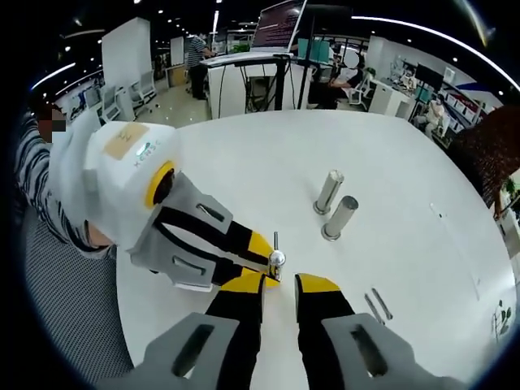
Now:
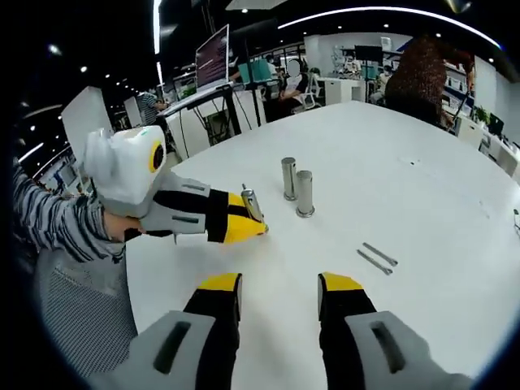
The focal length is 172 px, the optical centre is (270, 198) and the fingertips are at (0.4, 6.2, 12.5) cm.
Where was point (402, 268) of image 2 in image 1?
[394, 321]
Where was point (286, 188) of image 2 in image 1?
[320, 199]
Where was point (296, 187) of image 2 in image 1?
[332, 205]
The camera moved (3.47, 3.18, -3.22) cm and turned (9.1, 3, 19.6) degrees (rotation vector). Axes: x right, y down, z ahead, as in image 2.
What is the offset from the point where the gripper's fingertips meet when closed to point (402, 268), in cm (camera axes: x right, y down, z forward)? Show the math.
Match in image 1: (394, 321)
Lens distortion: too large to triangulate
Depth by eye ≈ 14.5 cm
Right of the camera ≈ 15.6 cm
Down from the camera ≈ 8.2 cm
From the fingertips = (right, down, depth) - fingertips = (15.6, 8.2, 14.5) - (0.4, 6.2, 12.5) = (15.2, 2.0, 2.0) cm
Between the fingers? no
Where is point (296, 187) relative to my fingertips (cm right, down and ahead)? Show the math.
Match in image 1: (332, 205)
Lens distortion: small
Corrected for the turn = (332, 205) rotated by (-9.1, -3, -19.6) degrees = (326, 212)
Disparity in x = 326 - 296 = 30 px
Pixels from centre = 326 - 270 = 56 px
Depth = (focal length · move right - pixels from centre · move ahead) / disparity = (172 · 3.47 - 56 · (-3.22)) / 30 = (596.84 - (-180.32)) / 30 = 777.16 / 30 = 25.9 cm
Right of the camera = (x - centre x) · depth / focal length = (296 - 270) · 25.9 / 172 = 3.9 cm
Down from the camera = (y - centre y) · depth / focal length = (187 - 198) · 25.9 / 172 = -1.7 cm
From the fingertips = (right, down, depth) - fingertips = (3.9, -1.7, 25.9) - (0.4, 6.2, 12.5) = (3.5, -7.9, 13.4) cm
Between the fingers? no
